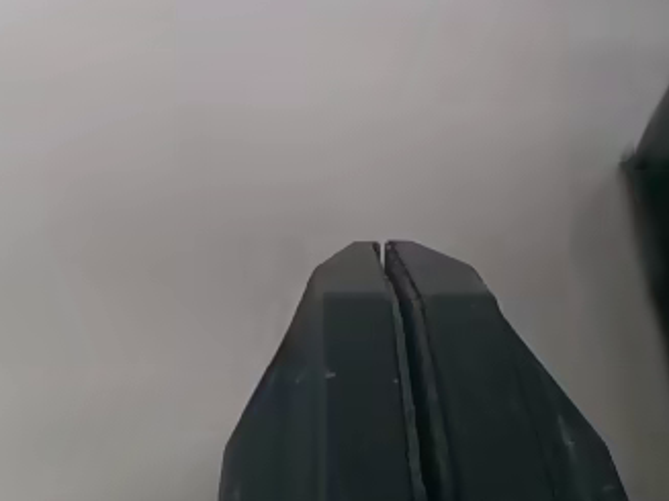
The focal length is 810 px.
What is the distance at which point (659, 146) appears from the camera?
138 millimetres

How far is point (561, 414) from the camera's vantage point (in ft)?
0.214

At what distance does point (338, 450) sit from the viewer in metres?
0.061

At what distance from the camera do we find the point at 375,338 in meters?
0.070

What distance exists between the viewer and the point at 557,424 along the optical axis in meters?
0.064

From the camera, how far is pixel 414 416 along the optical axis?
6.4 cm

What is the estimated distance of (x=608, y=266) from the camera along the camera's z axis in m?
0.143

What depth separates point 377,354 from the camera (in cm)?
6.8

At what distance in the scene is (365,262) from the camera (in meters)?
0.082
